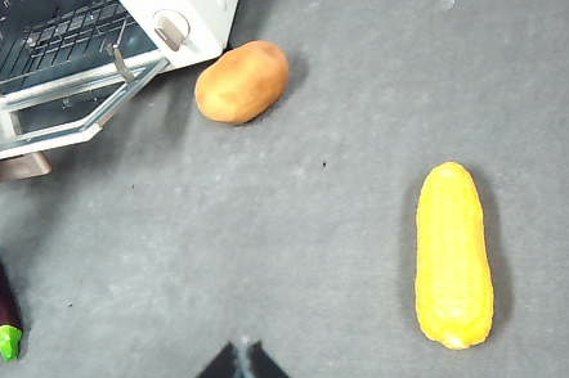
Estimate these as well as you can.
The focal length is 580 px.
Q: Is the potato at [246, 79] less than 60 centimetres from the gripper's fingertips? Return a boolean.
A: True
